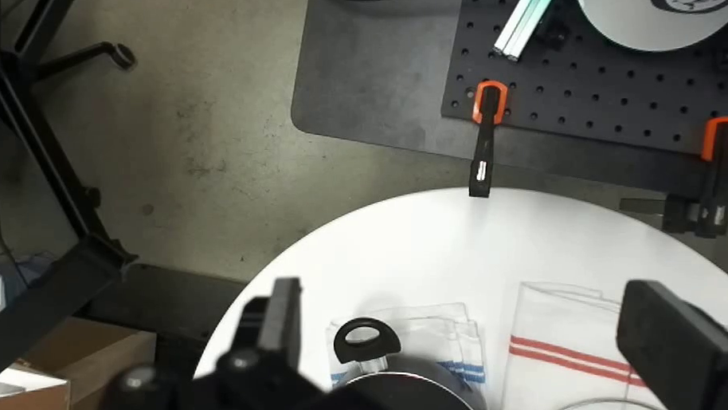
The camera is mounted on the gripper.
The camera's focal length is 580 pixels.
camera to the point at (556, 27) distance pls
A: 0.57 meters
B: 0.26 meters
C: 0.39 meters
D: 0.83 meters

A: 0.57 meters

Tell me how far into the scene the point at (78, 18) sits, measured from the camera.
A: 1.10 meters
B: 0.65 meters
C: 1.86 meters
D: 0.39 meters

C: 1.86 meters

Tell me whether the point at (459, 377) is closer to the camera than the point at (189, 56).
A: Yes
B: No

A: Yes

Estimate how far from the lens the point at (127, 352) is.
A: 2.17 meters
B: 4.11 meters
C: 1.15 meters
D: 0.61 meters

C: 1.15 meters

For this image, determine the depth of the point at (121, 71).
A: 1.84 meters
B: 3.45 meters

A: 1.84 meters

